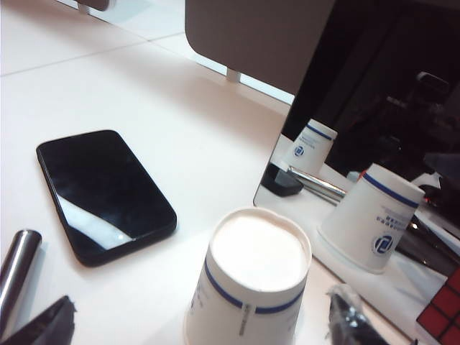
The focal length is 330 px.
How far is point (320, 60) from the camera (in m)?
0.247
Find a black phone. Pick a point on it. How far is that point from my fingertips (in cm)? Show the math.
Where the fingertips would meet: at (203, 298), depth ≈ 9.6 cm
Black phone: at (104, 190), depth ≈ 28.6 cm
Forward = object depth - fingertip depth = 28.6 - 9.6 = 19.0 cm
Right of the fingertips ≈ -10.4 cm
Down from the fingertips ≈ -2.0 cm
Straight-line distance = sqrt(forward^2 + right^2 + down^2) = sqrt(19.0^2 + (-10.4)^2 + (-2.0)^2) = 21.8 cm
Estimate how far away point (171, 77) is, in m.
0.506
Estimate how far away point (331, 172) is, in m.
0.262
